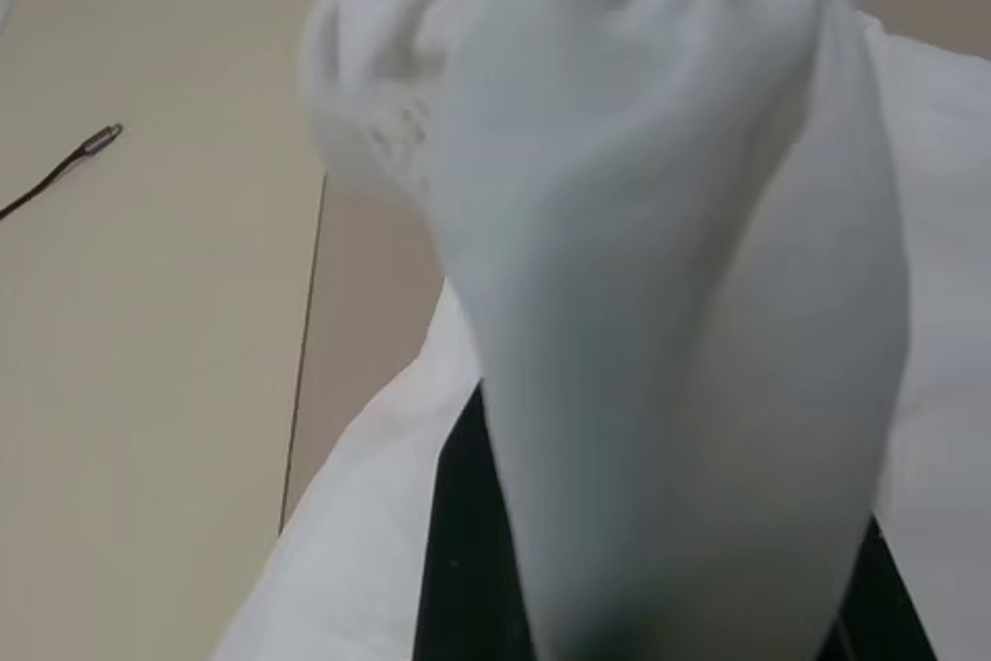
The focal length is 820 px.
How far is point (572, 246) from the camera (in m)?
0.061
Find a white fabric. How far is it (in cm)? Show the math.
Position in the image: (586, 40)
Endpoints: (441, 250), (890, 164)
Size in the image = sqrt((890 - 441)^2 + (250 - 164)^2) = 457 px
Physical size ≈ 3.9 cm
Distance from the camera = focal length * physical size / size in the image = 820 * 3.9 / 457 = 7.0 cm
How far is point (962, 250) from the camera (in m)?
0.224
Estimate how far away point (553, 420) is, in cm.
6.3
